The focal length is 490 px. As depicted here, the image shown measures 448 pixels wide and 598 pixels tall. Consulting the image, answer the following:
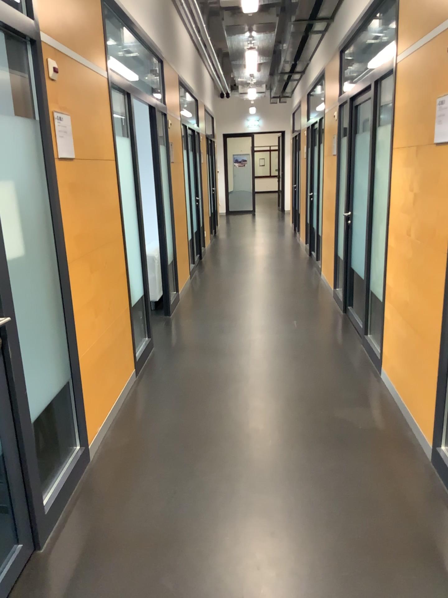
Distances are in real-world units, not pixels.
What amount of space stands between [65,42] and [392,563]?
9.30ft

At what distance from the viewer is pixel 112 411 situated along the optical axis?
312cm

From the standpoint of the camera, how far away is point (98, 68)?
2828 mm

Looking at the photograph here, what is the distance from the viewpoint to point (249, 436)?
9.36ft

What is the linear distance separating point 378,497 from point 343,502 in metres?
0.17

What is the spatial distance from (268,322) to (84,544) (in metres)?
3.06

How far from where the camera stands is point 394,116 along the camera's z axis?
9.06ft

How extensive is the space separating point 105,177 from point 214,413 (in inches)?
63.3

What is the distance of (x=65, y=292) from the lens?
238cm

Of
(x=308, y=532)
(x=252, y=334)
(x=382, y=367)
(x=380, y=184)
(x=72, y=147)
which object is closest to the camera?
(x=308, y=532)

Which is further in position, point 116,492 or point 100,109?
point 100,109

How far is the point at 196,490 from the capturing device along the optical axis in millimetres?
2393

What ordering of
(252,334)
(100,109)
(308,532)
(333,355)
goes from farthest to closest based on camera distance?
1. (252,334)
2. (333,355)
3. (100,109)
4. (308,532)

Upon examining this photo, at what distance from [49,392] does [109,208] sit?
128 centimetres

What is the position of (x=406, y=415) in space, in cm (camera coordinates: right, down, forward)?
(108, 72, 290)

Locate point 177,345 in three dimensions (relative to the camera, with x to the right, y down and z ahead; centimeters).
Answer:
(-40, 47, 436)

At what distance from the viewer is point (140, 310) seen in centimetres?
428

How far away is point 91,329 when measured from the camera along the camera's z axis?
9.02ft

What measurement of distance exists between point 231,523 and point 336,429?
97 centimetres

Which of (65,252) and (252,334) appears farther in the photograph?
(252,334)

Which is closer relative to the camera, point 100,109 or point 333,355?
point 100,109

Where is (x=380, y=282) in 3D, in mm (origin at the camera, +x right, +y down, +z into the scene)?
(1153, -72, 3623)

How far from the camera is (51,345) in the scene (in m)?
2.27
